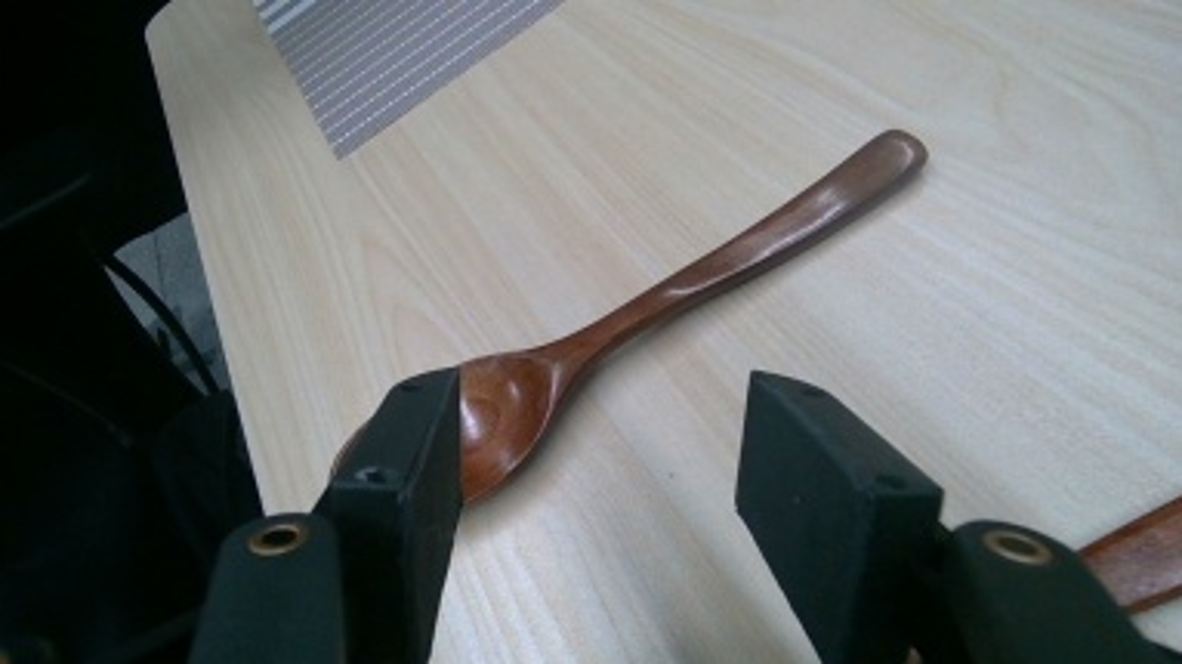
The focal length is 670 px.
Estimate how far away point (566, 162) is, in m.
0.237
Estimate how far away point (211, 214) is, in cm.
31.2
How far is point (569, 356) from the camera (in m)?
0.181
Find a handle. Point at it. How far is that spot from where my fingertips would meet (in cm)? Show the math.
Where the fingertips would meet: pixel (589, 409), depth: about 11.2 cm
Handle: pixel (874, 171), depth: about 17.9 cm
Ahead = object depth - fingertip depth = 17.9 - 11.2 = 6.7 cm
Right of the fingertips: about 8.2 cm
Down from the fingertips: about -6.0 cm
Straight-line distance = sqrt(ahead^2 + right^2 + down^2) = sqrt(6.7^2 + 8.2^2 + (-6.0)^2) = 12.2 cm
